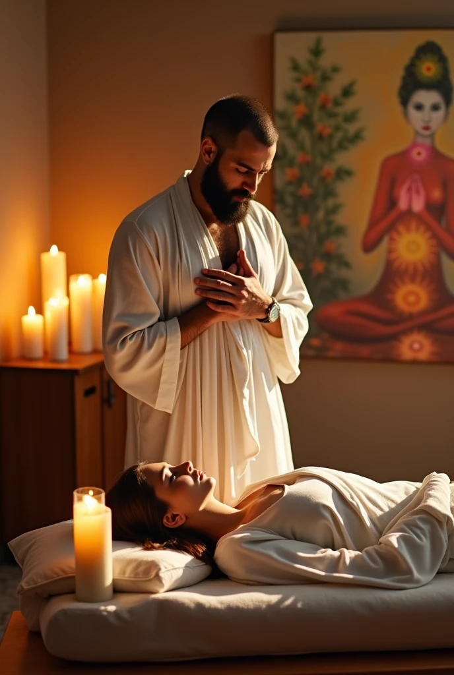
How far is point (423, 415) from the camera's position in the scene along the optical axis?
3.50 meters

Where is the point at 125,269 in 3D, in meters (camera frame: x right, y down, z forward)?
(-0.27, -0.18, 2.16)

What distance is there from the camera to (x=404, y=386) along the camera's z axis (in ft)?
11.5

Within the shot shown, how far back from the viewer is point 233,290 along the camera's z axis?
7.05 ft

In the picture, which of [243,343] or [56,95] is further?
[56,95]

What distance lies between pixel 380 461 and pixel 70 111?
6.64ft

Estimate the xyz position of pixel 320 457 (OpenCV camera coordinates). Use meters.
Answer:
(0.41, 0.53, 3.59)

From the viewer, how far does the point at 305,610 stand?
4.89ft

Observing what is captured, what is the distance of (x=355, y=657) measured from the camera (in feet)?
4.93

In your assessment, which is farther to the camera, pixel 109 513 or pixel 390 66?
pixel 390 66

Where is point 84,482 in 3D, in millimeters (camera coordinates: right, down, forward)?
(-551, 561, 3168)

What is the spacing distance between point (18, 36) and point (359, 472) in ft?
7.53

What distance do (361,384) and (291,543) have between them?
1.93 metres

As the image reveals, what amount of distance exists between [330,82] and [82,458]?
1.81 m

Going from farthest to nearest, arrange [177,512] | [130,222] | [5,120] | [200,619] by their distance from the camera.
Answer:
[5,120]
[130,222]
[177,512]
[200,619]

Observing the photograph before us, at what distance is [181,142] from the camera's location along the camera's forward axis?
3.48m

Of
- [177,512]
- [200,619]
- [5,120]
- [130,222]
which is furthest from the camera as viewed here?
[5,120]

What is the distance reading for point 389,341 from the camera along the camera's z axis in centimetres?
344

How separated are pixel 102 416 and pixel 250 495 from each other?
1.49m

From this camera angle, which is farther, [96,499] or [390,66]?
[390,66]

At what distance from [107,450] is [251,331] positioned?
132 centimetres

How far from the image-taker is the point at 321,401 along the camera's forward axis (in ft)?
11.6

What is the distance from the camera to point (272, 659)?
150 centimetres
